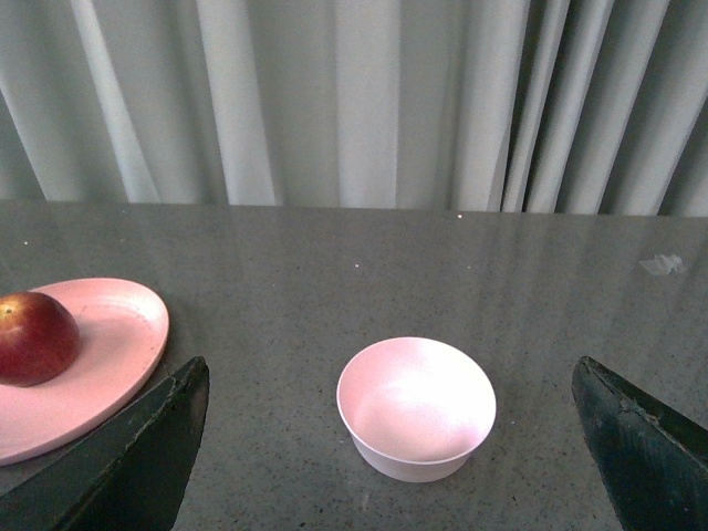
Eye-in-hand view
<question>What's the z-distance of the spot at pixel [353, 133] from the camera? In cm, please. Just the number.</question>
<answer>67.8</answer>
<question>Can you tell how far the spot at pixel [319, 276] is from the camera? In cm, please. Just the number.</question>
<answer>57.3</answer>
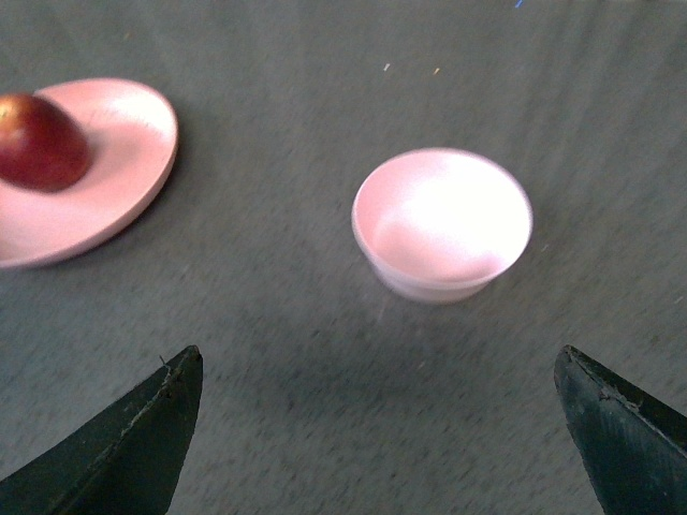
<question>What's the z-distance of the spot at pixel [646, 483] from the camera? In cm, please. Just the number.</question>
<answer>7.4</answer>
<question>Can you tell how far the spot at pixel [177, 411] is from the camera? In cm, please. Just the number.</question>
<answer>8.6</answer>
